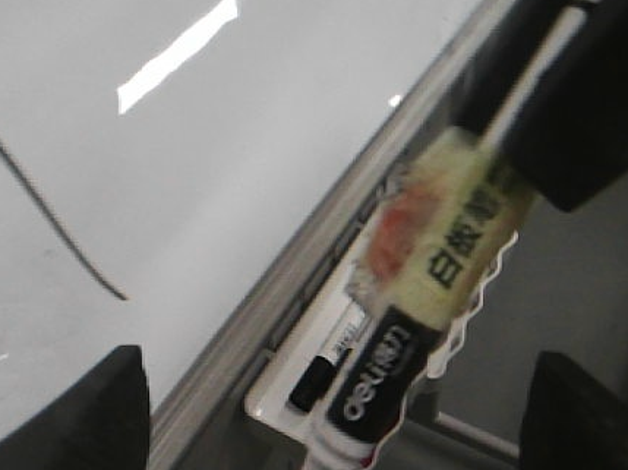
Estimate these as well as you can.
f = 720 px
Query: Point column 233, row 208 closer than 0.21 m to the lens?
Result: No
Query: Point column 177, row 218 closer than 0.2 m to the lens?
Result: No
Query: Point column 597, row 117 closer than 0.37 m to the lens?
Result: Yes
Query: Point column 412, row 315 closer than 0.39 m to the lens?
Result: Yes
Query: Point column 110, row 92 closer than 0.58 m to the lens?
Result: Yes
